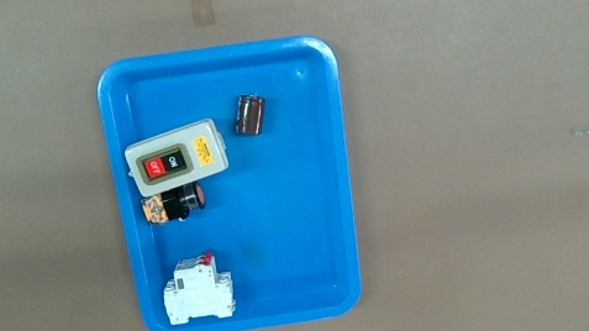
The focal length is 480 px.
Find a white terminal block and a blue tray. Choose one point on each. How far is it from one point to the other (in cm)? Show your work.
White terminal block: pixel (198, 290), depth ≈ 55.6 cm
Blue tray: pixel (275, 222), depth ≈ 58.4 cm
Gap in the image plane ≈ 11.8 cm
Depth gap = 58.4 − 55.6 = 2.8 cm
Straight-line distance = √(gap in the image plane² + depth gap²) = √(11.8² + 2.8²) = 12.1 cm
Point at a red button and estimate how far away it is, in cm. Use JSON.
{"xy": [154, 167], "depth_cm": 50.9}
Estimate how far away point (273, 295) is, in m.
0.598
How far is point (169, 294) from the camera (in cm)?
55.7
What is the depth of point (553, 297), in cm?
62.1
